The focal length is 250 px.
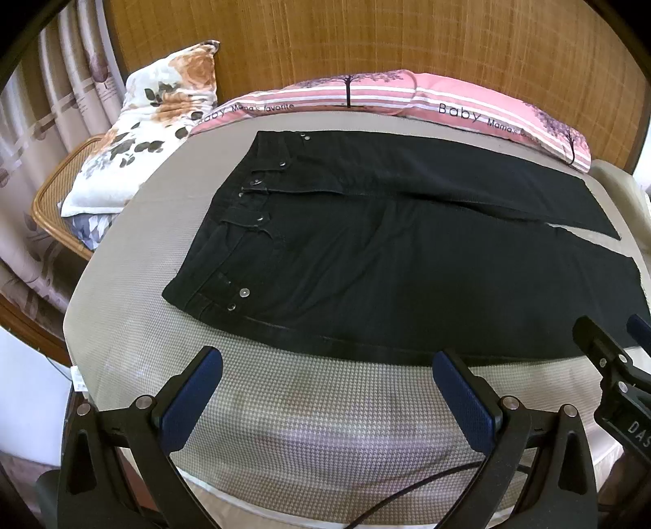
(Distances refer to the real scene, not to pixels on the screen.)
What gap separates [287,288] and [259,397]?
101 millimetres

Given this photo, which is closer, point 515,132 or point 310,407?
point 310,407

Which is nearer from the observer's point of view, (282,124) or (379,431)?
(379,431)

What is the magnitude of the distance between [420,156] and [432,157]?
0.022 m

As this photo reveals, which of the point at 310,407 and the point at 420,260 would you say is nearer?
the point at 310,407

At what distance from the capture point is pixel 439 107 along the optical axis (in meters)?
0.392

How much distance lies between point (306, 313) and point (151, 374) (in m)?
0.175

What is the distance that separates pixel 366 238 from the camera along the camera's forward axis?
25.6 centimetres

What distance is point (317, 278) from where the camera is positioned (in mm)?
232

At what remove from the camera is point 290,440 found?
16.1 centimetres

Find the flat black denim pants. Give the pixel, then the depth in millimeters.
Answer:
(406,261), 239 millimeters

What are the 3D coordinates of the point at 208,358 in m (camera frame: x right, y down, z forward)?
(-0.051, 0.036, 0.096)

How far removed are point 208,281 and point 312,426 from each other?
16.7cm

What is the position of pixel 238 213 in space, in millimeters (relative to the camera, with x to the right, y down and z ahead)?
(-107, -75, 284)

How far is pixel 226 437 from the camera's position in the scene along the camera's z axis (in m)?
0.162

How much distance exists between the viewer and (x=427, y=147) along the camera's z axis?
0.368 metres

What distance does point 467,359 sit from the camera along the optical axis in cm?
18.2

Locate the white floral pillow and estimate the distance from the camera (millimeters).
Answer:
(146, 134), 486 millimeters

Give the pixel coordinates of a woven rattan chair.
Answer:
(53,195)

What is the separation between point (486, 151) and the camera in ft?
1.218
